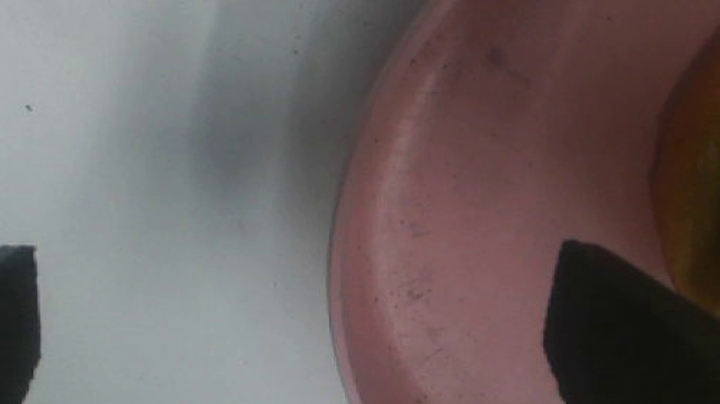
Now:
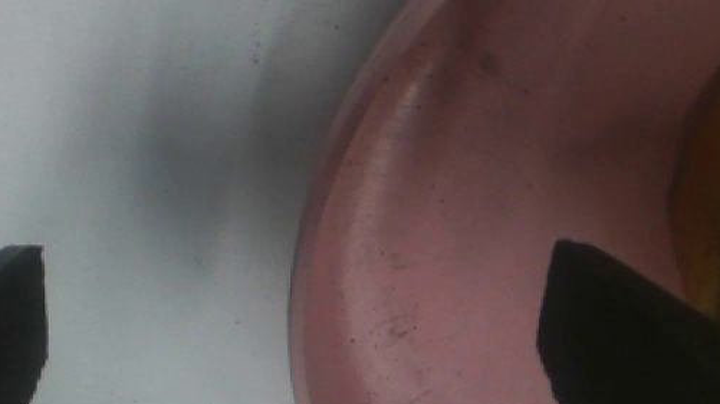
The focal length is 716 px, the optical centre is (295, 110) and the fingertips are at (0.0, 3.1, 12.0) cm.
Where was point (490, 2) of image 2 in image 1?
[496, 3]
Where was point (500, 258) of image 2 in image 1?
[504, 229]
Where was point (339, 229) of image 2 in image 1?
[366, 200]
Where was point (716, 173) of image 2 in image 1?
[689, 152]
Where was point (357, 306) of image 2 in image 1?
[380, 269]
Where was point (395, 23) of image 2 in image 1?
[415, 21]
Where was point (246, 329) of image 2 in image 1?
[282, 288]
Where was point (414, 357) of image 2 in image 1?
[429, 317]
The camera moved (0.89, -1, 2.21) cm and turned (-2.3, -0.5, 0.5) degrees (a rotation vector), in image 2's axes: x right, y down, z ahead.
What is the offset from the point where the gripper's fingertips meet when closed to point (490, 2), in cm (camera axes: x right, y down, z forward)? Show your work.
Match in image 1: (496, 3)
Lens distortion: small
Without the rotation = (496, 3) rotated by (2.3, 0.5, -0.5) degrees = (503, -29)
Shift in y = -29 − 2 = -31 px
Pixels from centre = -29 − 110 = -139 px
Depth = (focal length × move down − pixels from centre × move ahead) ÷ shift = (716 × (-1) − (-139) × 2.21) ÷ (-31) = (-716 − (-307.19)) ÷ (-31) = -408.81 ÷ (-31) = 13.2 cm
Right of the camera = (x − centre x) × depth ÷ focal length = (490 − 295) × 13.2 ÷ 716 = 3.6 cm
Down from the camera = (y − centre y) × depth ÷ focal length = (2 − 110) × 13.2 ÷ 716 = -2.0 cm
From the fingertips = (right, down, depth) − fingertips = (3.6, -2.0, 13.2) − (0.0, 3.1, 12.0) = (3.6, -5.1, 1.2) cm
Between the fingers? no
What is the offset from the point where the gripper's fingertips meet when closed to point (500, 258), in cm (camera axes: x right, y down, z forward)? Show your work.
Match in image 1: (504, 229)
Lens distortion: small
Without the rotation = (504, 229) rotated by (2.3, 0.5, -0.5) degrees = (510, 198)
Shift in y = 198 − 258 = -60 px
Pixels from centre = 198 − 110 = 88 px
Depth = (focal length × move down − pixels from centre × move ahead) ÷ shift = (716 × (-1) − 88 × 2.21) ÷ (-60) = (-716 − 194.48) ÷ (-60) = -910.48 ÷ (-60) = 15.2 cm
Right of the camera = (x − centre x) × depth ÷ focal length = (500 − 295) × 15.2 ÷ 716 = 4.4 cm
Down from the camera = (y − centre y) × depth ÷ focal length = (258 − 110) × 15.2 ÷ 716 = 3.1 cm
From the fingertips = (right, down, depth) − fingertips = (4.4, 3.1, 15.2) − (0.0, 3.1, 12.0) = (4.4, 0.0, 3.2) cm
Between the fingers? no
